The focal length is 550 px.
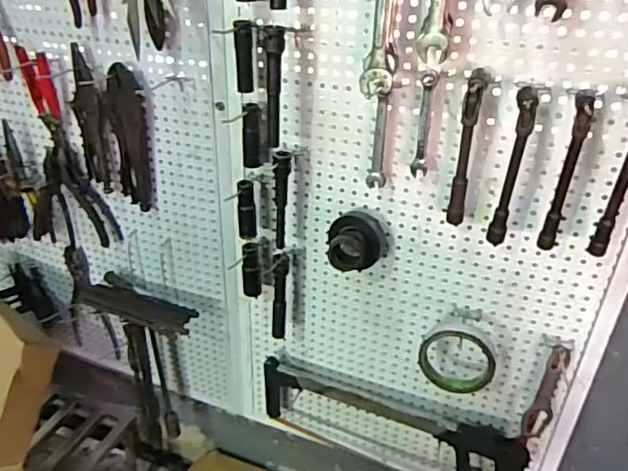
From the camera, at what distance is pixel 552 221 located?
56.6 cm

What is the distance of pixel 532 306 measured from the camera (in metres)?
0.676

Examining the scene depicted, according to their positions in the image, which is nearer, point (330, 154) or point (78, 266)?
point (330, 154)

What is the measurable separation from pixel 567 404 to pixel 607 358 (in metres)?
0.085

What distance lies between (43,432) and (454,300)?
0.839 m

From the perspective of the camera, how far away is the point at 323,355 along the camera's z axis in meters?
0.840

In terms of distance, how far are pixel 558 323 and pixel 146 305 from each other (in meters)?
0.574

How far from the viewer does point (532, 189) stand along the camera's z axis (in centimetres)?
61.3

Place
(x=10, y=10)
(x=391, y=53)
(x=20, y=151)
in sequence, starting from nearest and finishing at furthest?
1. (x=391, y=53)
2. (x=10, y=10)
3. (x=20, y=151)

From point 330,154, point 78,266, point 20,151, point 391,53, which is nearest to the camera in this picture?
point 391,53

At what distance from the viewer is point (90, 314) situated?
1.024 m

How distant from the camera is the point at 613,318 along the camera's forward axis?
653mm

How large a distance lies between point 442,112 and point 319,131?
149mm

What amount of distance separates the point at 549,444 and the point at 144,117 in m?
0.720

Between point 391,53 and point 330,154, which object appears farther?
point 330,154

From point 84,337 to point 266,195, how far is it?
0.556m

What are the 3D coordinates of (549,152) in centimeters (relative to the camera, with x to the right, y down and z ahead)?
(24.8, -8.7, 58.8)

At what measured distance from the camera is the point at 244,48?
0.615 m

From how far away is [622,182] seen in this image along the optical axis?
51.6 centimetres

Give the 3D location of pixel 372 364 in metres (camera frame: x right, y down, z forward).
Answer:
(0.085, 0.188, 0.806)

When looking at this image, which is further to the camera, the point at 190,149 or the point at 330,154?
the point at 190,149

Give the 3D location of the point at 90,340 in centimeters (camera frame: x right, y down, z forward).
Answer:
(-43.9, 20.6, 106.7)

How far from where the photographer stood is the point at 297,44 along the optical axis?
62.8 centimetres
